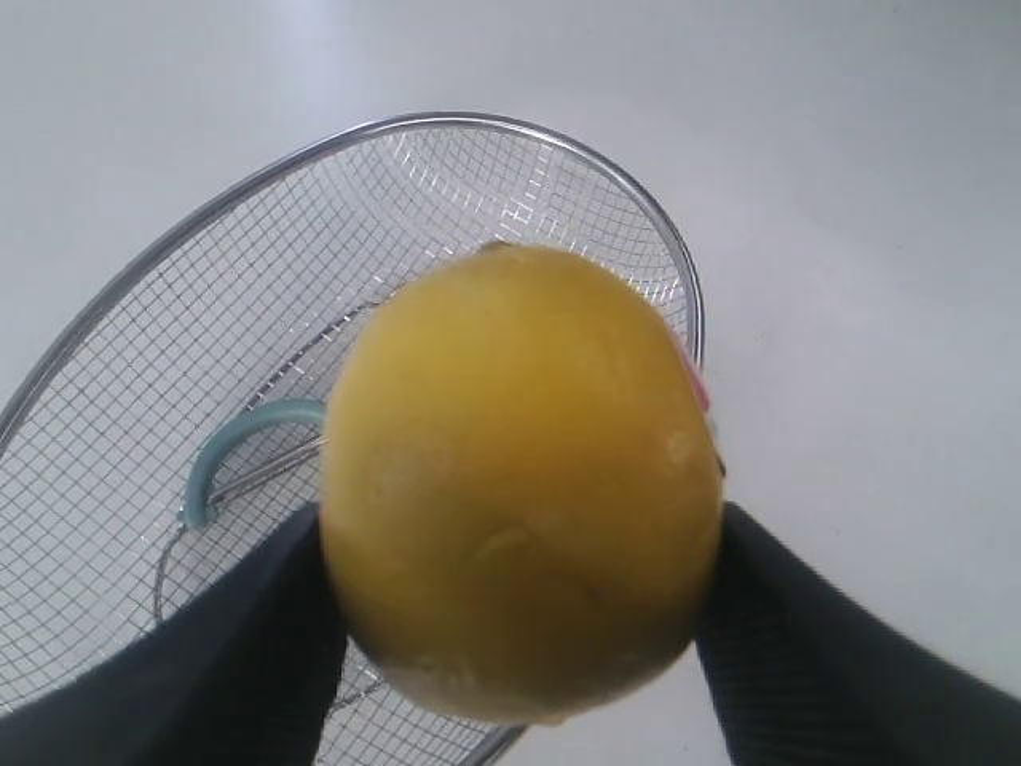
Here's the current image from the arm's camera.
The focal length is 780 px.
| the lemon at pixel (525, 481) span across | 51 millimeters. |
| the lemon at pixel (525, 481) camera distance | 90 millimeters. |
